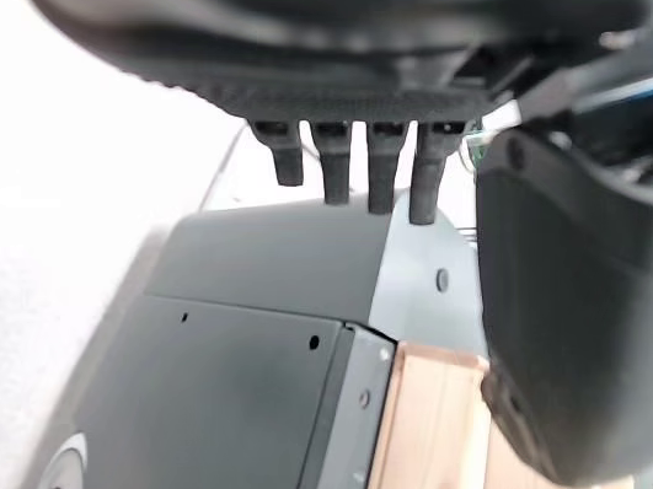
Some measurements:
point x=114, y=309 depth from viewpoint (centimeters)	50
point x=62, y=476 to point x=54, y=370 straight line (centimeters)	11
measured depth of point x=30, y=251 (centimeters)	44
